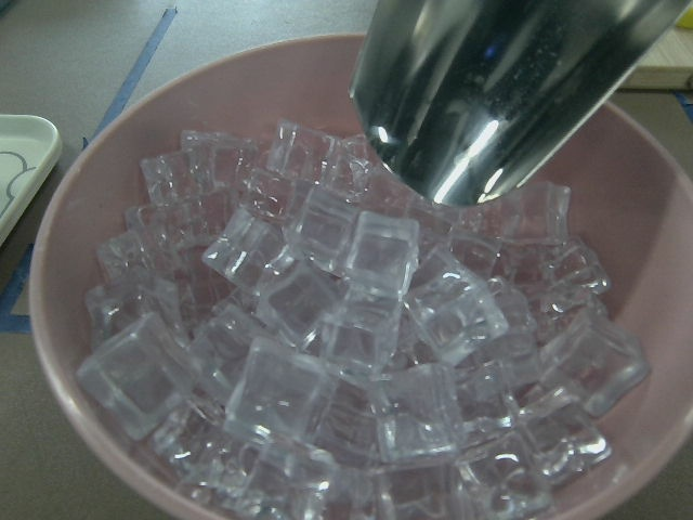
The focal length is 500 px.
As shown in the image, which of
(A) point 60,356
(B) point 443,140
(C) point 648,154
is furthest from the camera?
(C) point 648,154

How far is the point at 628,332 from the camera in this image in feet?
0.52

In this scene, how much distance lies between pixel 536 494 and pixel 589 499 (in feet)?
0.09

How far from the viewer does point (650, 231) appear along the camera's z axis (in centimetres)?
17.4

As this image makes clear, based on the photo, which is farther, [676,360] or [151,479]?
[676,360]

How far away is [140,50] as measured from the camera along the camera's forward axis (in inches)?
15.84

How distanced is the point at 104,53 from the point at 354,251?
1.114ft

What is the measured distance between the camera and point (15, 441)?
0.678 ft

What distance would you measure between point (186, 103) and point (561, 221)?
15.9 centimetres

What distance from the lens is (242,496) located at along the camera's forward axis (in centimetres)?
12.5

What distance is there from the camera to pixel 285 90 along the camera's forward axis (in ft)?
0.74

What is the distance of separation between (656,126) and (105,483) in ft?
1.23

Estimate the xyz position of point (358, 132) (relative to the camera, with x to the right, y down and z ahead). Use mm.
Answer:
(6, -64, 246)

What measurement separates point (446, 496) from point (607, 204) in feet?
0.41

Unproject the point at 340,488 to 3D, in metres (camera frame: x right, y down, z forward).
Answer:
(-0.002, 0.059, 0.131)

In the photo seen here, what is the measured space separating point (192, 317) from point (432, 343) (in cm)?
8.4

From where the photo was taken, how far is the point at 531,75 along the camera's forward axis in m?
0.13

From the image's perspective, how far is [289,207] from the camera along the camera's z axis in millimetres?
201

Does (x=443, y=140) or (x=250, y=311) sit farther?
(x=250, y=311)

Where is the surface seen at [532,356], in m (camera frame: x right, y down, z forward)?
(0.061, 0.031, 0.165)

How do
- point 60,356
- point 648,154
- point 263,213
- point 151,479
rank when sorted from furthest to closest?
1. point 263,213
2. point 648,154
3. point 60,356
4. point 151,479

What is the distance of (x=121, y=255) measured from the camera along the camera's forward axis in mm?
169
